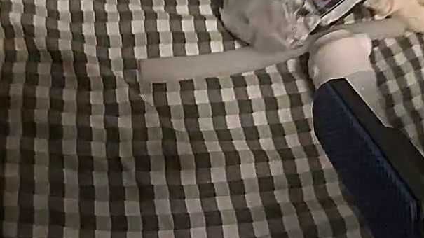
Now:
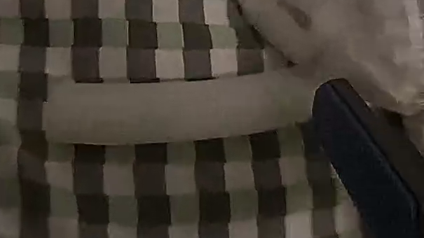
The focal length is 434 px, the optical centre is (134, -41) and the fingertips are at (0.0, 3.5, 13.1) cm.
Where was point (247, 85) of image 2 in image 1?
[229, 55]
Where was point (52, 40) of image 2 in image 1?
[137, 43]
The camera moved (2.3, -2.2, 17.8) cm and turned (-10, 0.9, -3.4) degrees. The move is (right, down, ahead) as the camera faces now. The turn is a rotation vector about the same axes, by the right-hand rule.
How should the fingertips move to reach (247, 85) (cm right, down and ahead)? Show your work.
Same point in image 1: (229, 55)
Lens distortion: large, but it mostly cancels out here
Corrected for the turn = (229, 55) rotated by (10, -0.9, 3.4) degrees = (216, -17)
Shift in y = -17 - 85 = -102 px
Pixels from centre = -17 - (-41) = 24 px
Depth = (focal length * move down - pixels from centre * move ahead) / shift = (434 * (-2.2) - 24 * 17.8) / (-102) = (-954.8 - 427.2) / (-102) = -1382 / (-102) = 13.5 cm
Right of the camera ~ 3.7 cm
Down from the camera ~ 4.2 cm
From the fingertips = (right, down, depth) - fingertips = (3.7, 4.2, 13.5) - (0.0, 3.5, 13.1) = (3.7, 0.7, 0.4) cm
If I closed now, would that point be between the fingertips? maybe
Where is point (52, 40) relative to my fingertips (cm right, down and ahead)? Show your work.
Same point in image 1: (137, 43)
Lens distortion: small
Corrected for the turn = (137, 43) rotated by (10, -0.9, 3.4) degrees = (128, -34)
Shift in x = 128 - 52 = 76 px
Pixels from centre = 128 - 134 = -6 px
Depth = (focal length * move right - pixels from centre * move ahead) / shift = (434 * 2.3 - (-6) * 17.8) / 76 = (998.2 - (-106.8)) / 76 = 1105 / 76 = 14.5 cm
Right of the camera = (x - centre x) * depth / focal length = (52 - 134) * 14.5 / 434 = -2.7 cm
Down from the camera = (y - centre y) * depth / focal length = (40 - (-41)) * 14.5 / 434 = 2.7 cm
From the fingertips = (right, down, depth) - fingertips = (-2.7, 2.7, 14.5) - (0.0, 3.5, 13.1) = (-2.7, -0.8, 1.4) cm
If I closed now, would that point be between the fingertips? no
